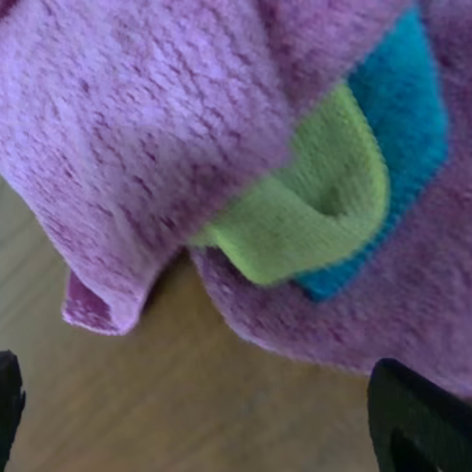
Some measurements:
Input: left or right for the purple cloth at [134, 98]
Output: left
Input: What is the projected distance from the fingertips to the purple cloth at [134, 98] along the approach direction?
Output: 2.0 centimeters
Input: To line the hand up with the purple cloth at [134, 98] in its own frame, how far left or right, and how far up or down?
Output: 1.2 centimeters to the left / 6.0 centimeters up
